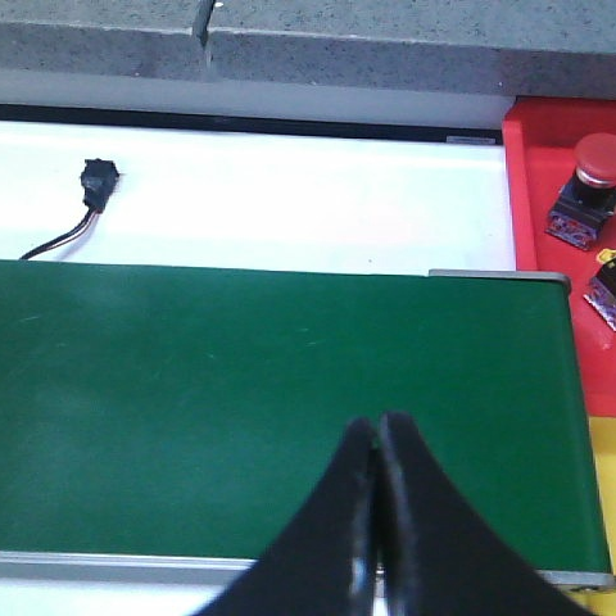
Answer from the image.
Operator: In gripper-forward terms, how far away is the red button at column 606, row 157 from the tips?
Robot: 292 mm
Operator: Is the red button at column 606, row 157 positioned to the left or right of the gripper in this frame?
Robot: right
